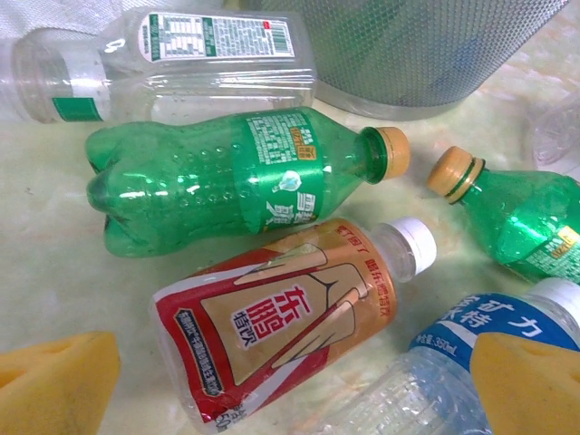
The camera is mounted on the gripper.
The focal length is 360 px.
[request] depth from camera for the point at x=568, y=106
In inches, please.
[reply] 12.3
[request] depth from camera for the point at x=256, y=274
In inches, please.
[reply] 5.4
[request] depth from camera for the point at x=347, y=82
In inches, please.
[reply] 9.1
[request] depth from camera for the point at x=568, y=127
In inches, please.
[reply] 11.8
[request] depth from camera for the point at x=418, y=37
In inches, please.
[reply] 7.6
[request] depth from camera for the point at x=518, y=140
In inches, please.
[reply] 11.1
